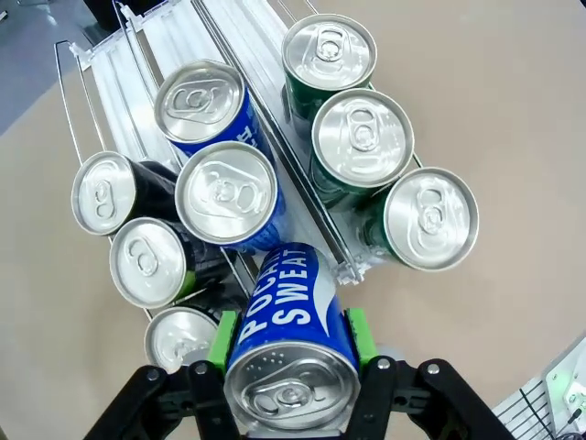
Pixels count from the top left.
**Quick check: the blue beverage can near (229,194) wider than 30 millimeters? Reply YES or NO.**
YES.

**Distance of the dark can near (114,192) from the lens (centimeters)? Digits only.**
18.1

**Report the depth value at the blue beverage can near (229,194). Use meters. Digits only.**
0.159

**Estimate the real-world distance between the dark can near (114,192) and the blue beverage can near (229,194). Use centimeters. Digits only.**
8.1

